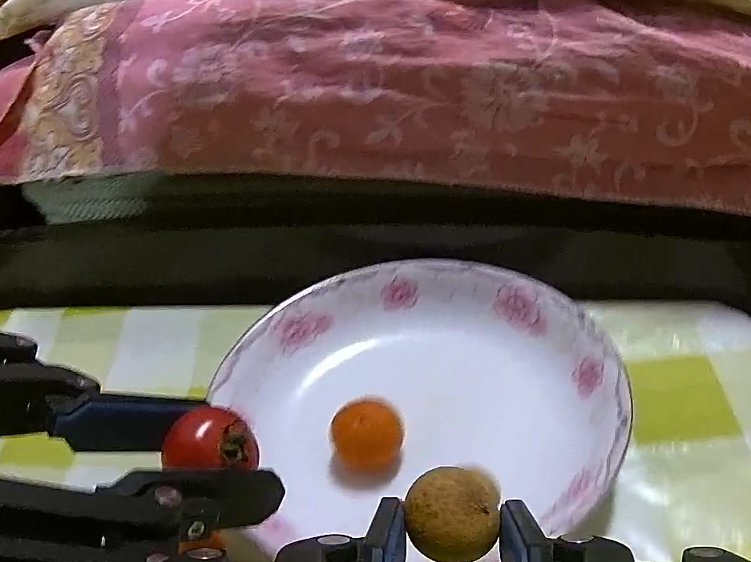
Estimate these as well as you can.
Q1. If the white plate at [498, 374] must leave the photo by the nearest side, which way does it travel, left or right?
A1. right

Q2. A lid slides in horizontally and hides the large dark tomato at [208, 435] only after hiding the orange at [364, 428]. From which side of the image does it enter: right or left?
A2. right

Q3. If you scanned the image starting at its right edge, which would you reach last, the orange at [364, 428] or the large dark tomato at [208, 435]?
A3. the large dark tomato

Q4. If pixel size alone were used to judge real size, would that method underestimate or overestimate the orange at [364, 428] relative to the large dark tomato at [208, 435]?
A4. underestimate

